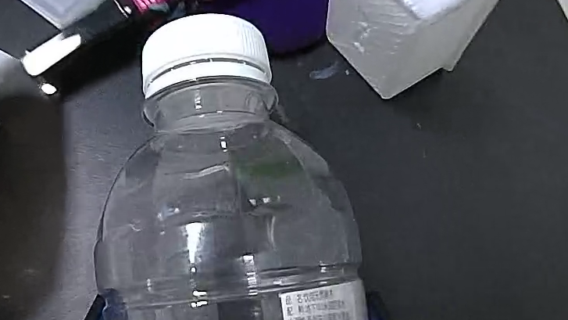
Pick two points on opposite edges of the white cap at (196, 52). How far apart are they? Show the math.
Physical span ≈ 3.0 cm
Opposite edges: (142, 59), (265, 45)
Span in pixels = √((265 − 142)² + (59 − 45)²) = 124 px
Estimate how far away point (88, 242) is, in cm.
16.8
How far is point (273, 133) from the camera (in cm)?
10.1
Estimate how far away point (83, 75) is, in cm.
18.7
